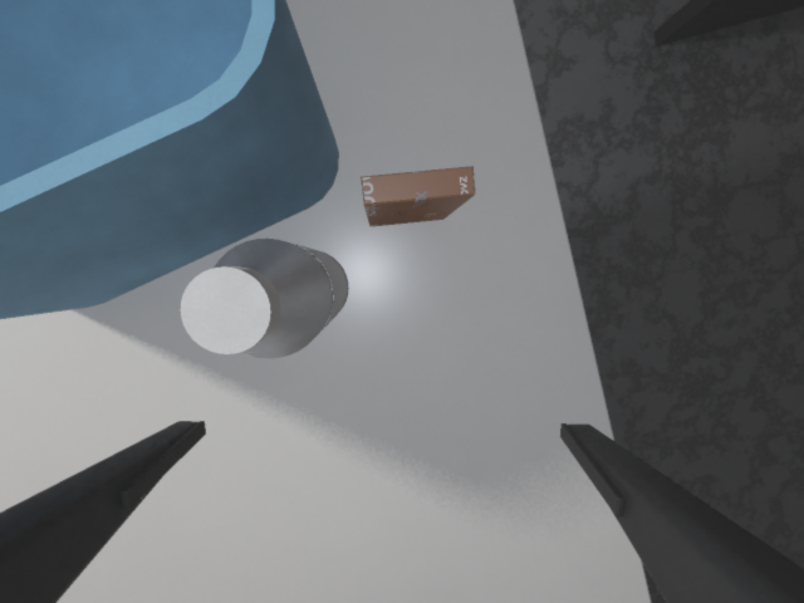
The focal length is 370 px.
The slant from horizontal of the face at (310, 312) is 63 degrees.
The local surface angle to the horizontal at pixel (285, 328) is 64 degrees.
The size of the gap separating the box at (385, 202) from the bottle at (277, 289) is 3.5 cm.
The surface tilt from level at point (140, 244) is 90 degrees.
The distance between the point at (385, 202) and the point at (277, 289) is 7.0 cm.
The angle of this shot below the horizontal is 84 degrees.
